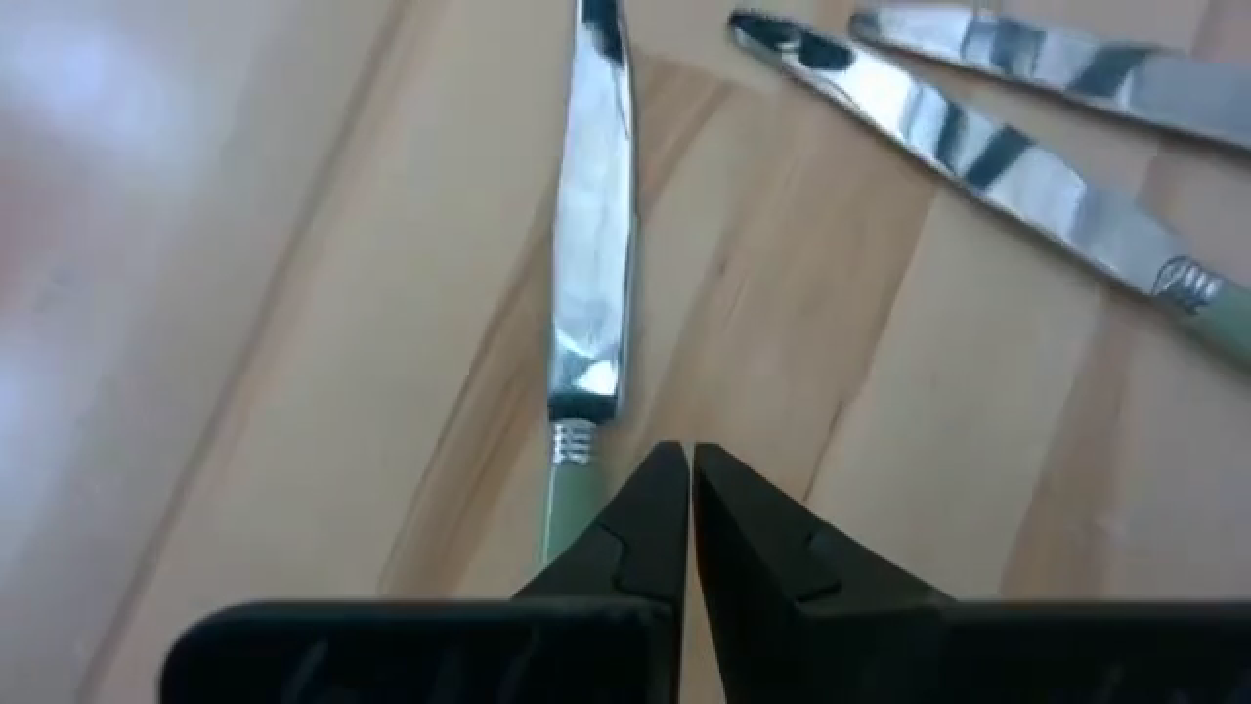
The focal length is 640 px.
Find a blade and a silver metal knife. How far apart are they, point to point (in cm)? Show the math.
Blade: at (970, 147), depth ~ 14.6 cm
Silver metal knife: at (593, 227), depth ~ 15.0 cm
Difference in the image plane ~ 9.0 cm
Depth difference = 15.0 - 14.6 = 0.4 cm
Total distance = sqrt(difference in the image plane**2 + depth difference**2) = sqrt(9.0**2 + 0.4**2) = 9.0 cm
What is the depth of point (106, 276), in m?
0.159
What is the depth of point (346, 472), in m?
0.151
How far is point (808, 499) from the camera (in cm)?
14.5
